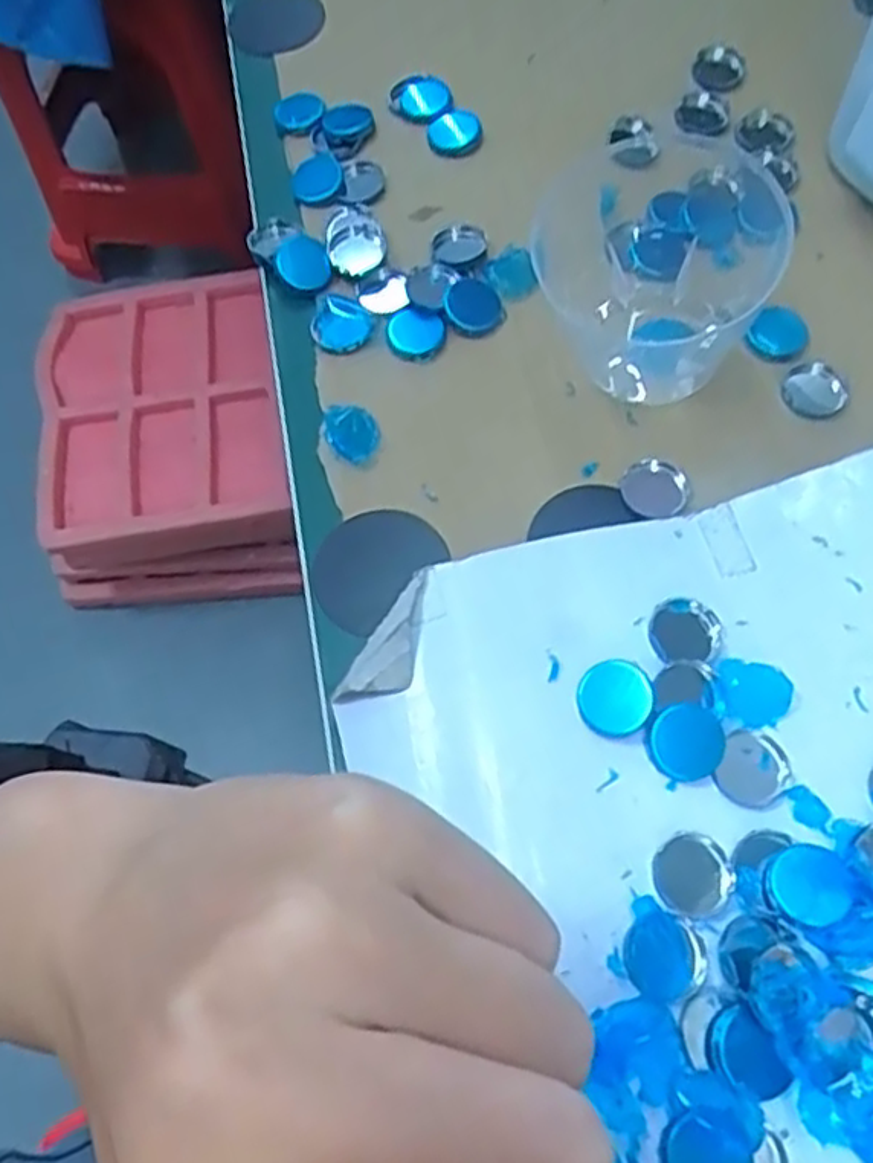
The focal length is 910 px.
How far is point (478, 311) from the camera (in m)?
0.28
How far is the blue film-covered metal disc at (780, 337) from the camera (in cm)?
27.5
